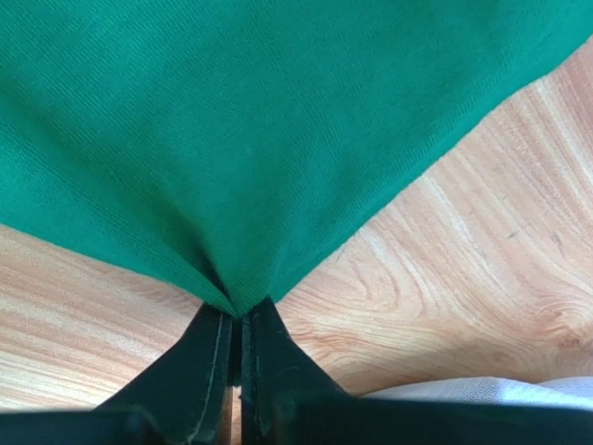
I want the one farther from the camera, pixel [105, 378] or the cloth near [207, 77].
pixel [105, 378]

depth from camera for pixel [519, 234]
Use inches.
6.8 in

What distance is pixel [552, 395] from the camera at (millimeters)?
197 mm

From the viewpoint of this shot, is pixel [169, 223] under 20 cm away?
yes

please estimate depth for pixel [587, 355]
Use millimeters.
229 mm

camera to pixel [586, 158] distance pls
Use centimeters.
16.2 cm

